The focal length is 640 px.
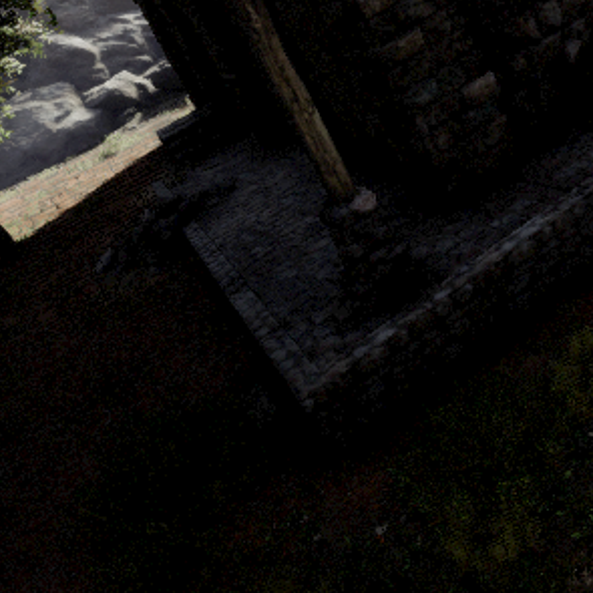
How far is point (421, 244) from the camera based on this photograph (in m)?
8.19

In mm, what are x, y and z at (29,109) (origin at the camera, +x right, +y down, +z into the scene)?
(-12592, -9196, 31946)

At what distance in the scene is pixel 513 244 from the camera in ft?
22.4

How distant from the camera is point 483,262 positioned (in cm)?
684

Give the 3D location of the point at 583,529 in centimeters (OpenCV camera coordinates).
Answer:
(205, 161, 467)

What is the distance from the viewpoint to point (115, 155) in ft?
88.0

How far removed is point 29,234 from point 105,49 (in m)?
17.9

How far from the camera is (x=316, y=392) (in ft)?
21.4

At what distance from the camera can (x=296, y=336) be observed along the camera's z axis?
7838 millimetres

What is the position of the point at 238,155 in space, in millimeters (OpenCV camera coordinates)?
(-1628, -4145, 18560)

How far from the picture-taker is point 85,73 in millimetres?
33794

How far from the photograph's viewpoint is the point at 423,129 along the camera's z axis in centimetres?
787

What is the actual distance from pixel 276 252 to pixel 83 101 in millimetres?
26098

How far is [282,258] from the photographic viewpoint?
33.3ft

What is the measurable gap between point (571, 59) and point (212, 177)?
11203 millimetres
